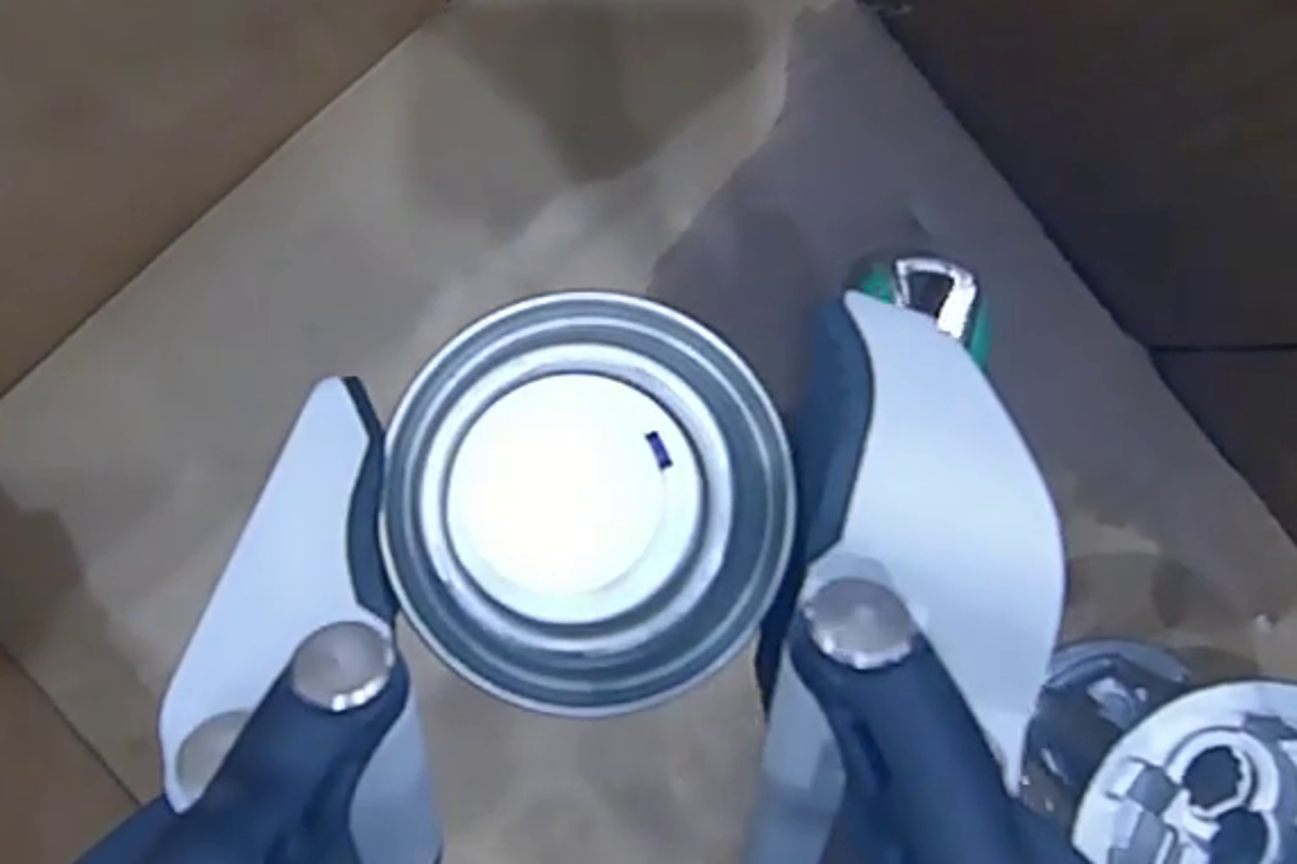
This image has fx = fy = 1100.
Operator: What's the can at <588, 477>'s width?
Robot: 3.9 centimetres
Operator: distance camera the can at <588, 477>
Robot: 10.3 centimetres
